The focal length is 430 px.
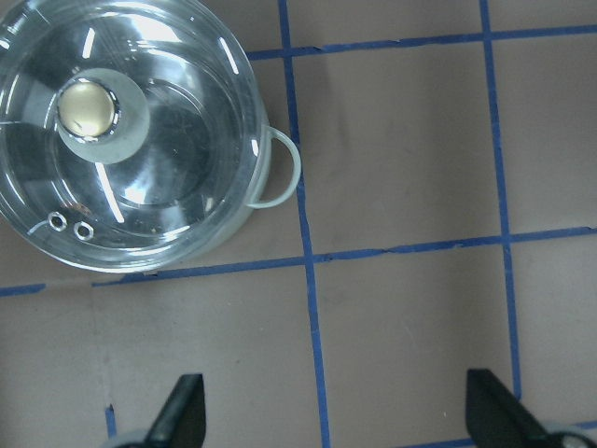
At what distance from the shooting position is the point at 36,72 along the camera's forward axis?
0.378 metres

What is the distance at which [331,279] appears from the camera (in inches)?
19.74

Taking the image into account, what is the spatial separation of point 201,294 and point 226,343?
62 millimetres

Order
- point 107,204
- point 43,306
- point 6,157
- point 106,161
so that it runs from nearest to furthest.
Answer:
1. point 106,161
2. point 6,157
3. point 107,204
4. point 43,306

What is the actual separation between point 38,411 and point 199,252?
30.5cm

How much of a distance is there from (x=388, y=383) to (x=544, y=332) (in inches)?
7.72

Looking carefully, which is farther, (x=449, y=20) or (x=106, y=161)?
(x=449, y=20)

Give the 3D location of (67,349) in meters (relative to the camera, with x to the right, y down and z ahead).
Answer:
(-0.264, 0.142, 0.490)

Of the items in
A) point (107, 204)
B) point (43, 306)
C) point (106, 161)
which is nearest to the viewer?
point (106, 161)

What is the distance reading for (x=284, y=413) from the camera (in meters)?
0.504

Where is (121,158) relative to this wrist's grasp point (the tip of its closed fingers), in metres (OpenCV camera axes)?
(-0.144, -0.107, 0.162)

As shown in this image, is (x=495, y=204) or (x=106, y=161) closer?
(x=106, y=161)

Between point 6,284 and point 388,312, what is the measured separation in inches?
17.12

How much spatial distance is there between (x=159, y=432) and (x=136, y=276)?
409mm

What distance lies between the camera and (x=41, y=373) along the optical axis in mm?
490

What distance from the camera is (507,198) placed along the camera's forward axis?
50.8 cm

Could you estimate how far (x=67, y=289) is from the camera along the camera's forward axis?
0.488 m

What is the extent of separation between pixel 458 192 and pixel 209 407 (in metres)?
0.380

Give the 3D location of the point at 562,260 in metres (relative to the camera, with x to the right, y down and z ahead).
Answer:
(0.312, 0.044, 0.514)

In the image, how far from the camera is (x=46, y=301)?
1.599 ft

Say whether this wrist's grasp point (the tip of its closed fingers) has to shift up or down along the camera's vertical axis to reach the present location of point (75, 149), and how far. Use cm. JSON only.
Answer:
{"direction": "up", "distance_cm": 11.1}

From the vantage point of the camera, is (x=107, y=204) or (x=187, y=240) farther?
(x=107, y=204)

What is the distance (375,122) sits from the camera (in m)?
0.497

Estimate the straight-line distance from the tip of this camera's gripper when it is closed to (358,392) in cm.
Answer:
37.8

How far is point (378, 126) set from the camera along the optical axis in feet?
1.633

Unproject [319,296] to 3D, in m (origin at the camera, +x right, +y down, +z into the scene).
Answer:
(0.022, 0.083, 0.501)

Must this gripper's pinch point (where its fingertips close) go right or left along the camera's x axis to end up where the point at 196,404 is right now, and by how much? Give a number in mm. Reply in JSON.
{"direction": "left", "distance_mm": 44}
